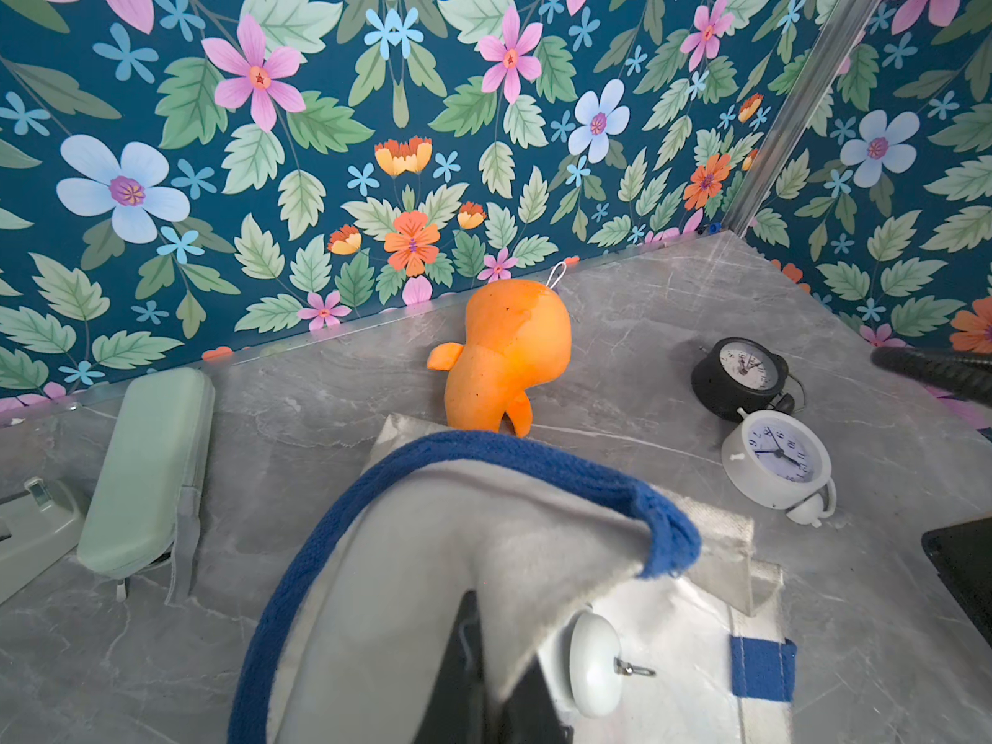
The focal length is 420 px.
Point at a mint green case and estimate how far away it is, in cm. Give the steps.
Position in the image: (155, 458)
Endpoints: (105, 458), (200, 488)
Span in the image = sqrt((200 - 105)**2 + (488 - 458)**2) = 100 px
Actual span ~ 8.4 cm
Depth = focal length * actual span / span in the image = 420 * 8.4 / 100 = 35.3 cm
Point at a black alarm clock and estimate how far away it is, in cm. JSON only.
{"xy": [738, 378], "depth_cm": 45.8}
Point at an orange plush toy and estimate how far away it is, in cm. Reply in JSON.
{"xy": [515, 352], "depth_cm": 41.1}
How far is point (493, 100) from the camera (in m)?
0.43
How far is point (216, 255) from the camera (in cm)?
42.4
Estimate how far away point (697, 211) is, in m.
0.68
